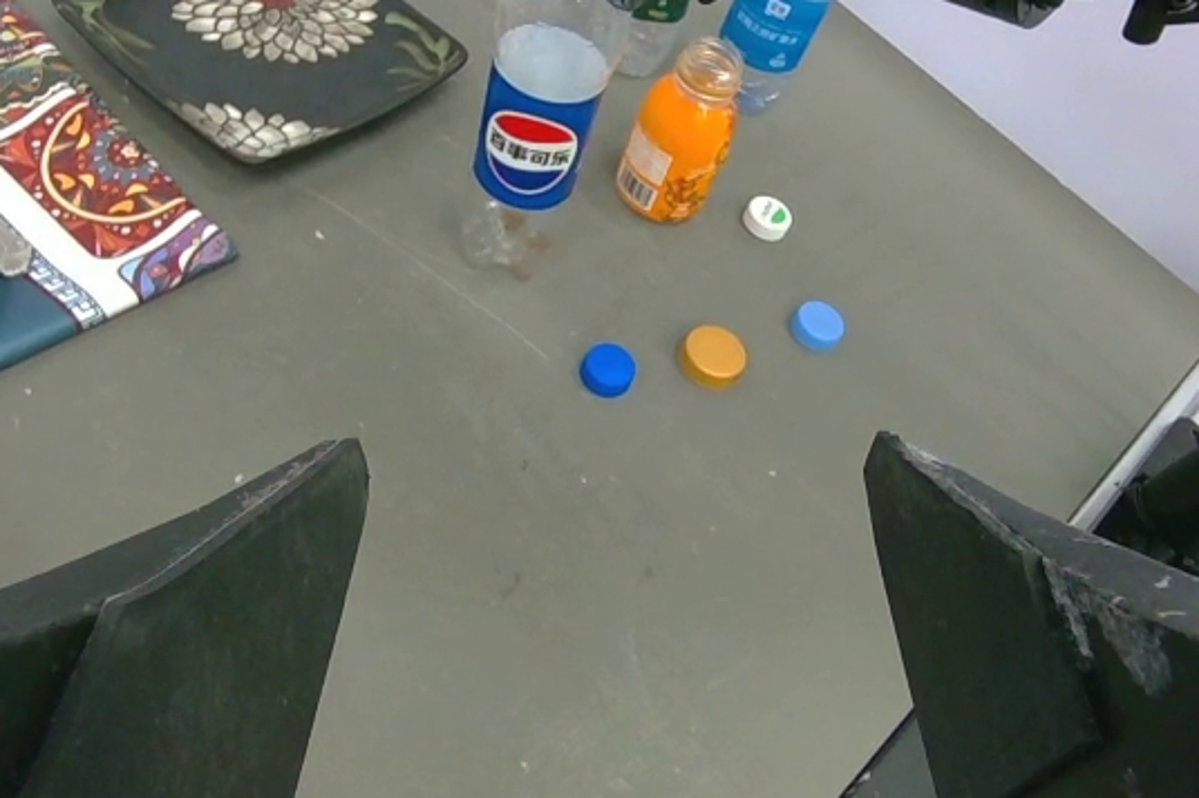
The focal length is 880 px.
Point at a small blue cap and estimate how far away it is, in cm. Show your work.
Pixel: (815, 323)
Endpoints: (794, 314), (842, 338)
Apparent span = √((842 − 794)² + (338 − 314)²) = 54 px
Real span ≈ 3.5 cm
Depth = focal length × real span ÷ apparent span = 880 × 3.5 ÷ 54 = 57.0 cm
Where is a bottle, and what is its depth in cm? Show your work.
Pixel: (681, 137)
Endpoints: (643, 215), (728, 45)
Apparent span = √((728 − 643)² + (215 − 45)²) = 190 px
Real span ≈ 11.9 cm
Depth = focal length × real span ÷ apparent span = 880 × 11.9 ÷ 190 = 55.1 cm
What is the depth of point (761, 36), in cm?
63.2
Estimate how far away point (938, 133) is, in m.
0.76
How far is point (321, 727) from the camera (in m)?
0.36
